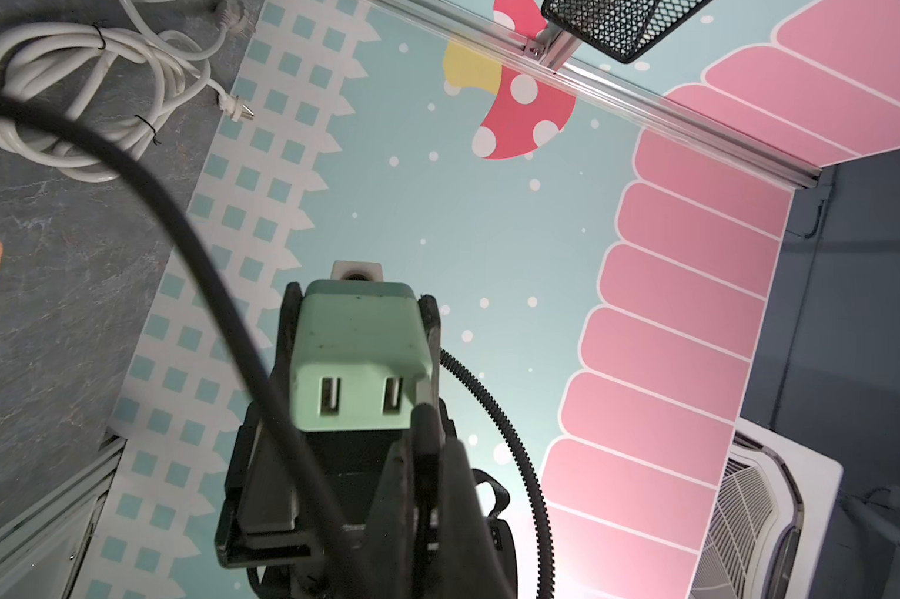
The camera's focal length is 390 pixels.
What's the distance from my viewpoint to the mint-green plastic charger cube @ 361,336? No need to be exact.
approximately 12 centimetres
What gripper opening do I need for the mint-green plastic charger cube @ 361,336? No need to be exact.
approximately 4 centimetres
